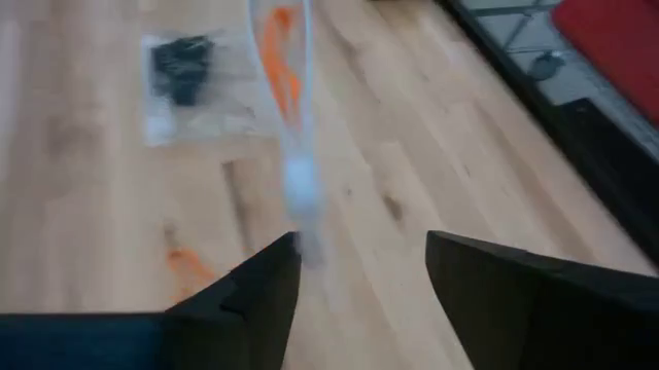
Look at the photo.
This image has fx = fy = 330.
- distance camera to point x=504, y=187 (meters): 0.340
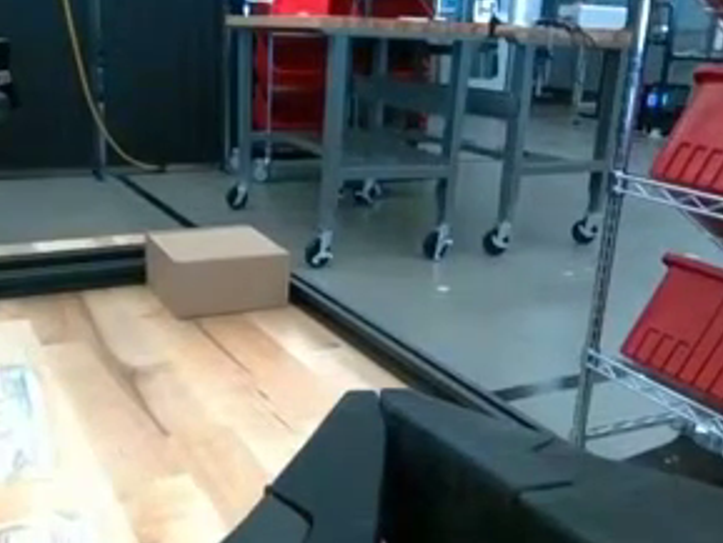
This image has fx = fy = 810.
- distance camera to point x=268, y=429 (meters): 0.510
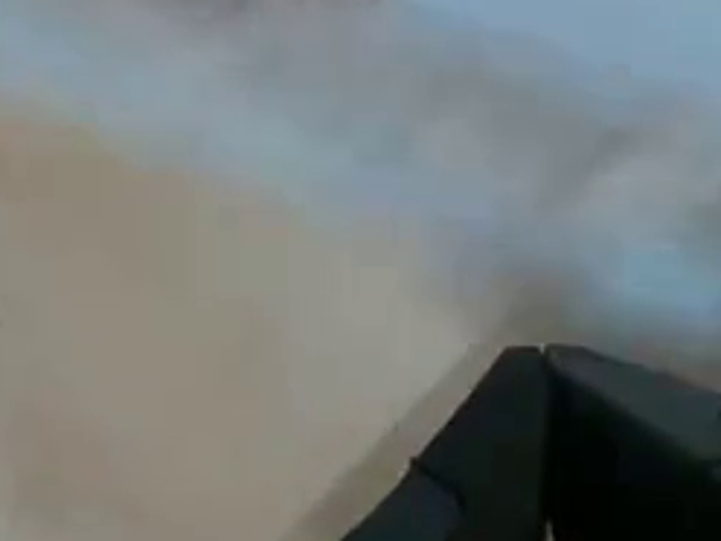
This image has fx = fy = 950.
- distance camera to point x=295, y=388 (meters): 0.124
